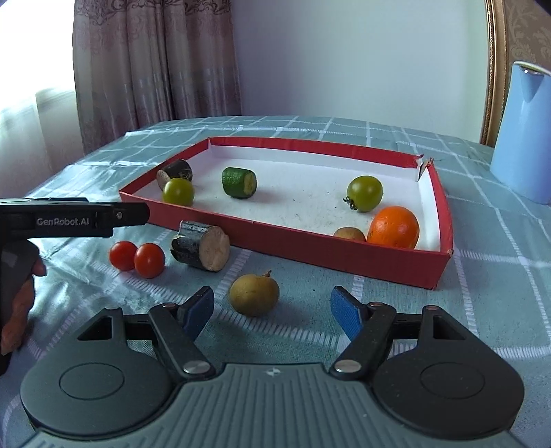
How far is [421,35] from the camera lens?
0.658 m

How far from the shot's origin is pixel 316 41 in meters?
0.921

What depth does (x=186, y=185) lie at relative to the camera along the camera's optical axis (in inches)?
9.94

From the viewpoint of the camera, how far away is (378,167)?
301mm

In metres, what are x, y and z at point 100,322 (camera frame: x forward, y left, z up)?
(0.072, 0.061, -0.032)

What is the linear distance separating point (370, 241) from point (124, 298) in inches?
7.30

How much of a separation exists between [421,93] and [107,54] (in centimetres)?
126.7

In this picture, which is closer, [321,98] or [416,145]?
[416,145]

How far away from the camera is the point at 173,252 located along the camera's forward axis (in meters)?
0.184

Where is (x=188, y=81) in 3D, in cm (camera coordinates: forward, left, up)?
(97.1, 37.8, 66.4)

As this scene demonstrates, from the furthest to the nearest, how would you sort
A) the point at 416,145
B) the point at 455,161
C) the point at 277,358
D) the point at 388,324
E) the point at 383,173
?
the point at 416,145, the point at 455,161, the point at 383,173, the point at 277,358, the point at 388,324

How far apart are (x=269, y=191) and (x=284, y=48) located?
1.101 meters

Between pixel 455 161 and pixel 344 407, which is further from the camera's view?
pixel 455 161

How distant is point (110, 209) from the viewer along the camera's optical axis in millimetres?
146

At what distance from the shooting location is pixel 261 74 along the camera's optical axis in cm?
116.3

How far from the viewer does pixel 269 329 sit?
147mm

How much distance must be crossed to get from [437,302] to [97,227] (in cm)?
23.6

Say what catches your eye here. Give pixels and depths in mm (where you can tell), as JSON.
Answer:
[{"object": "orange", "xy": [393, 227], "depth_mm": 160}, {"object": "brownish-yellow round fruit", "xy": [254, 294], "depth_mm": 146}, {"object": "small brown fruit", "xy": [349, 233]}, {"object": "red tray", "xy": [344, 257], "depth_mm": 170}]
